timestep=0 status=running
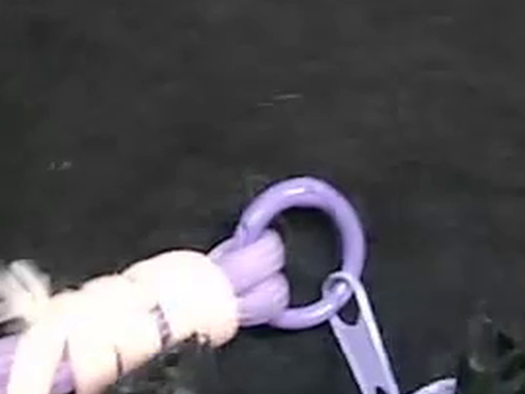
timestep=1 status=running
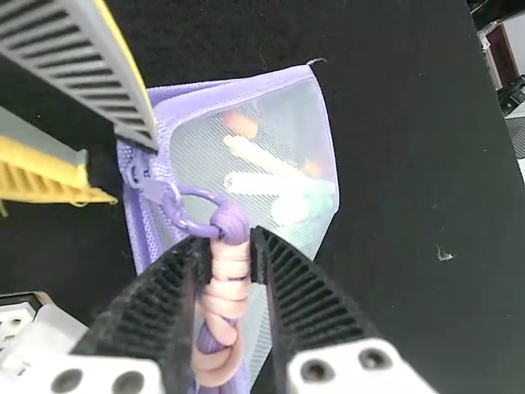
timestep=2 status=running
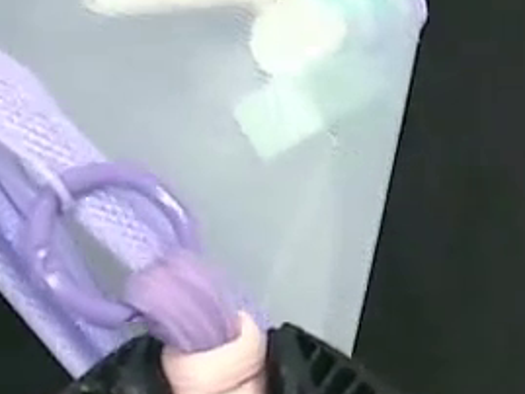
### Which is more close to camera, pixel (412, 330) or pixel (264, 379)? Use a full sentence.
Of pixel (264, 379) and pixel (412, 330), the one nearer the lens is pixel (264, 379).

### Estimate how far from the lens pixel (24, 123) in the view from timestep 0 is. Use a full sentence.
The distance from the camera to pixel (24, 123) in the view from timestep 0 is 144 mm.

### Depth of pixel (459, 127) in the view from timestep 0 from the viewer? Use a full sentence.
The depth of pixel (459, 127) in the view from timestep 0 is 158 mm.

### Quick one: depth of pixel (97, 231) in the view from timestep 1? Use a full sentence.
The distance between the lens and pixel (97, 231) in the view from timestep 1 is 235 mm.

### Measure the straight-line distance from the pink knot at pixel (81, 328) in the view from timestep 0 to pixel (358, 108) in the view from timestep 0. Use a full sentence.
The real-world distance between the pink knot at pixel (81, 328) in the view from timestep 0 and pixel (358, 108) in the view from timestep 0 is approximately 62 mm.

